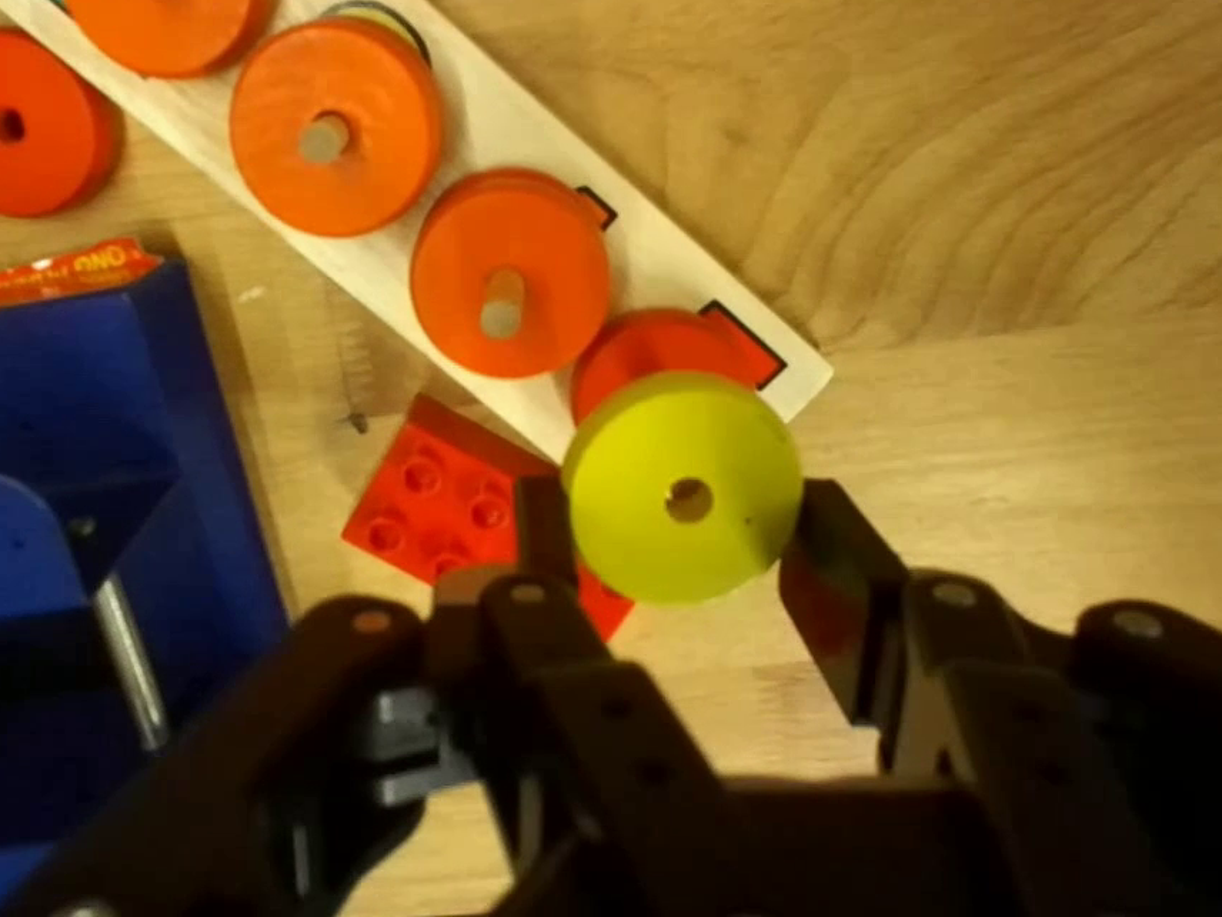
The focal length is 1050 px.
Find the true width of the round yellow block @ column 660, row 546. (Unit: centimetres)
Around 3.5 cm
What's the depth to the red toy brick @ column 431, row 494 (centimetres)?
Around 22.3 cm
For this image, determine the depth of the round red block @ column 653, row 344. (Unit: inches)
Around 8.1 in
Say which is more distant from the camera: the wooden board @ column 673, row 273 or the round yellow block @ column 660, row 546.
The wooden board
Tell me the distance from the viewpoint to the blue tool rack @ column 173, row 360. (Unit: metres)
Around 0.212 m
